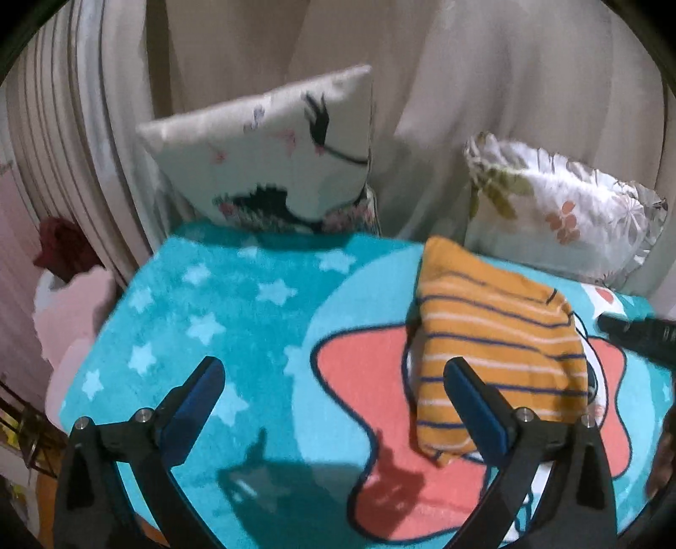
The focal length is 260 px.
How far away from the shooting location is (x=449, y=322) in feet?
0.799

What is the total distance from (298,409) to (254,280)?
0.671ft

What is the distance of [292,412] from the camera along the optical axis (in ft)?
0.814

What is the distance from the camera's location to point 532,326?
0.789ft

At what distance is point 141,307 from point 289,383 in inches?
11.20

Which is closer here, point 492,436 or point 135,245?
point 492,436

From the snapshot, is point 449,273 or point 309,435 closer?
point 309,435

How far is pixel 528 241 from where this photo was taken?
0.340 meters

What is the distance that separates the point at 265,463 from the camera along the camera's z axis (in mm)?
207

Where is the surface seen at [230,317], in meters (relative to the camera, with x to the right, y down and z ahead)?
(-0.143, 0.046, 0.332)

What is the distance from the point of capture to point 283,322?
32.7cm

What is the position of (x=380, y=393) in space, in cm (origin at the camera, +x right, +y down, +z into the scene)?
(4.9, 11.8, 26.0)

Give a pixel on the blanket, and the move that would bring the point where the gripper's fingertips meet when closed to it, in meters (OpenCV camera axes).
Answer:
(237, 303), offset (-0.138, -0.007, 0.218)

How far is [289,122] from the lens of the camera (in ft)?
0.804

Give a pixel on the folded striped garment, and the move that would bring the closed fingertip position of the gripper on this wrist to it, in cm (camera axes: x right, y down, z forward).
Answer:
(498, 351), offset (16.6, 3.4, 9.1)

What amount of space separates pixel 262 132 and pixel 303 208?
136mm

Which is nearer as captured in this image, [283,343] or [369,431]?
[369,431]

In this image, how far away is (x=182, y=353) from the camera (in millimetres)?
293

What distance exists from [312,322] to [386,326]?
0.093 m
